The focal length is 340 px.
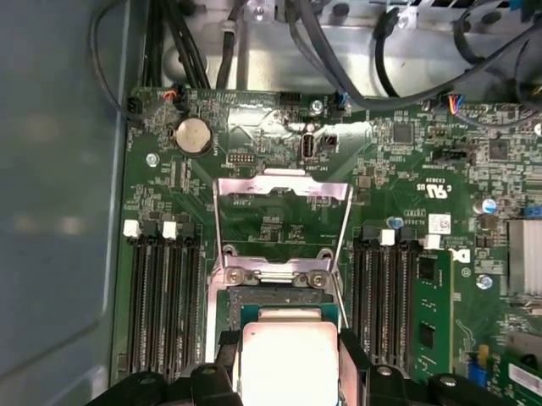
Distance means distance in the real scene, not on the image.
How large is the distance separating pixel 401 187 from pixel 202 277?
0.412ft

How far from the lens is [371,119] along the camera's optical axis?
0.199 m

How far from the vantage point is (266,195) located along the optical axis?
0.636ft

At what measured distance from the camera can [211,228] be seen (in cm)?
19.2

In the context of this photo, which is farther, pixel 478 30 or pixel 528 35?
pixel 478 30

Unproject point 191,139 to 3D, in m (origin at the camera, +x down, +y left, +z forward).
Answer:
(-0.038, 0.044, 0.190)

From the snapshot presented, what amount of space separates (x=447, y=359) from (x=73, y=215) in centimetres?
18.6

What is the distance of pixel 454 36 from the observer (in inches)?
7.60

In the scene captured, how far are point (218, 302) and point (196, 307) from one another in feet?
0.042

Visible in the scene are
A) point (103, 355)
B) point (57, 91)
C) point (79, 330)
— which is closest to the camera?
point (57, 91)

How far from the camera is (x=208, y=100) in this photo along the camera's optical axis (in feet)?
0.650

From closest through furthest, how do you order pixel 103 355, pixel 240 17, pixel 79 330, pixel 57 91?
1. pixel 57 91
2. pixel 79 330
3. pixel 103 355
4. pixel 240 17

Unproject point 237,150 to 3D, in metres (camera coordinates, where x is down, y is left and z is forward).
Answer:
(-0.032, 0.018, 0.196)

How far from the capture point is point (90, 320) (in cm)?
16.7

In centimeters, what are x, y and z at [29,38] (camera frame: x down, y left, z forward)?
(-5.9, 8.4, 11.7)

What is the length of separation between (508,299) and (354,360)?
13.0 cm

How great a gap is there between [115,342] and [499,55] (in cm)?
26.4

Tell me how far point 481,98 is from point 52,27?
23.5cm

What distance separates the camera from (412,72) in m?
0.215

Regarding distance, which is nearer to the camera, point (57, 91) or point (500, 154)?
point (57, 91)

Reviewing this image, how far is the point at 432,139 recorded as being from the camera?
19.9cm

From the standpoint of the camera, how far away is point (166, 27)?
216 millimetres
